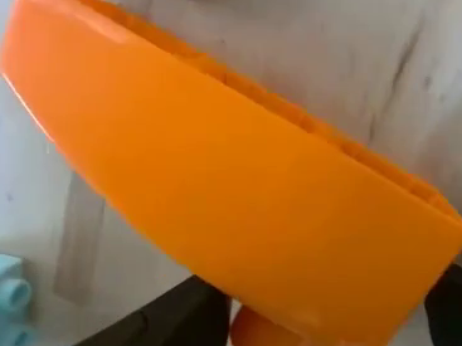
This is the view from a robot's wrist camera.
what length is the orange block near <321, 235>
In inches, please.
3.7
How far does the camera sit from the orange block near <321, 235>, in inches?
2.7
